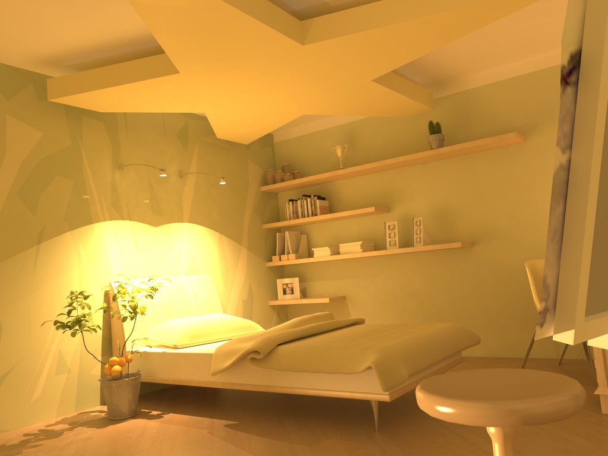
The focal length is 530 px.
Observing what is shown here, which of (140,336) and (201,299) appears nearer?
(140,336)

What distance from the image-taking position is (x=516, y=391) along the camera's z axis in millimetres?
1155

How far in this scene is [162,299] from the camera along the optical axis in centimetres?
420

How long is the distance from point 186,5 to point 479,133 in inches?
113

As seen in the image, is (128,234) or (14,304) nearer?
(14,304)

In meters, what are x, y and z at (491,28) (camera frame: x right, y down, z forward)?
(1.30, -1.38, 3.65)

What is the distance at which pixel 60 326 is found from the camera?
3191 millimetres

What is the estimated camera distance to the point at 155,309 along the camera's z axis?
411cm

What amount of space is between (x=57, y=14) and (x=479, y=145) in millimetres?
3125

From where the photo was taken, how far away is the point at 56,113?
3.81 metres

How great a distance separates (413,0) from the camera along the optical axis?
2878 mm

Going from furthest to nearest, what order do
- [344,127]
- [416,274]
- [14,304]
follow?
[344,127] > [416,274] > [14,304]

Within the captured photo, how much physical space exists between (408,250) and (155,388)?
7.82ft

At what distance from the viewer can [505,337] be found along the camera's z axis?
435cm

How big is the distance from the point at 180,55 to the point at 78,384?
7.76 feet

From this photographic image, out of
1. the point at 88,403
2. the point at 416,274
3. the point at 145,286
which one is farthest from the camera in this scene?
the point at 416,274

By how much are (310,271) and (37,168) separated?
282 centimetres

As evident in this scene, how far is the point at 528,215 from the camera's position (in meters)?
4.27

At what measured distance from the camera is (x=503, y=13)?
2.90 m

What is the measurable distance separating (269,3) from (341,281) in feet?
10.1

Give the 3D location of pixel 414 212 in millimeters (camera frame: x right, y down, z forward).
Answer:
(1016, -145, 4858)

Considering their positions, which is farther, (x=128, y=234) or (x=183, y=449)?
(x=128, y=234)

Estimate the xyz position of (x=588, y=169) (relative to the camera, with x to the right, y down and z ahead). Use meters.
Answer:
(0.27, -0.06, 0.50)
